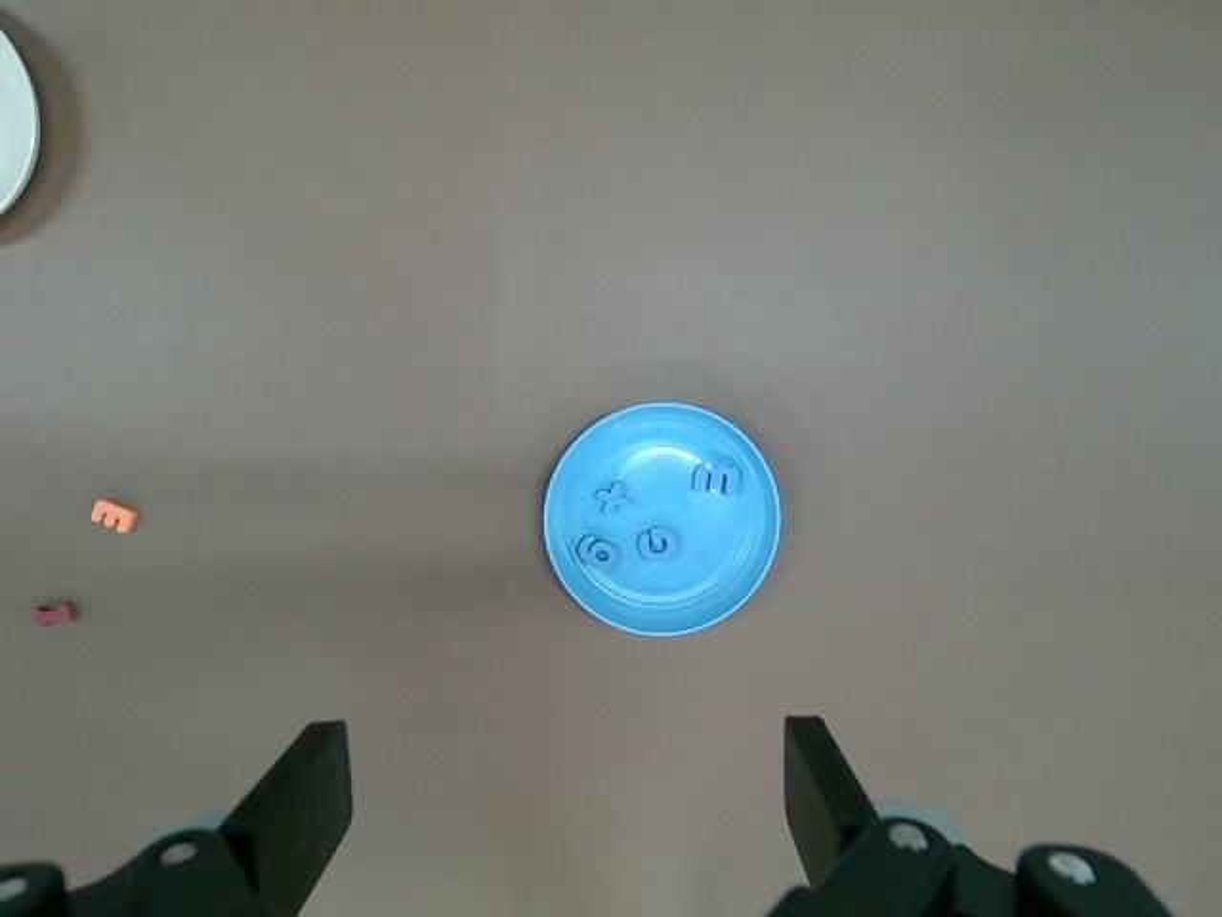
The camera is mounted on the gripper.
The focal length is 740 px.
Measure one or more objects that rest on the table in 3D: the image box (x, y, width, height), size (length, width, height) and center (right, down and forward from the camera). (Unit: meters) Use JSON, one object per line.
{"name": "blue plate", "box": [544, 403, 237, 233], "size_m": [0.193, 0.193, 0.018], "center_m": [0.043, 0.052, 0.631]}

